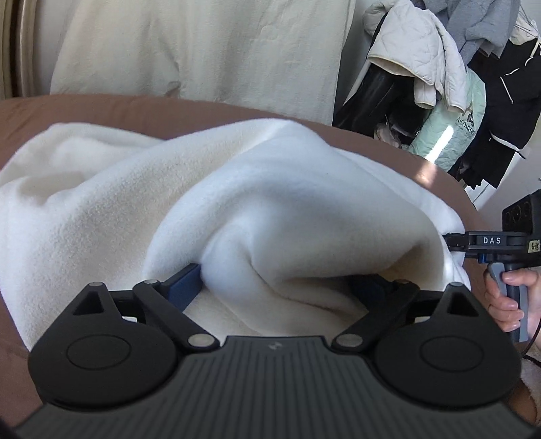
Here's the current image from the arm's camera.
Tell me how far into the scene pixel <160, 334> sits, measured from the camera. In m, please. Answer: About 0.062 metres
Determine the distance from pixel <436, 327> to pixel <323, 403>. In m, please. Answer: About 0.043 metres
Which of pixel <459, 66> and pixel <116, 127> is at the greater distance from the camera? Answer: Pixel <459, 66>
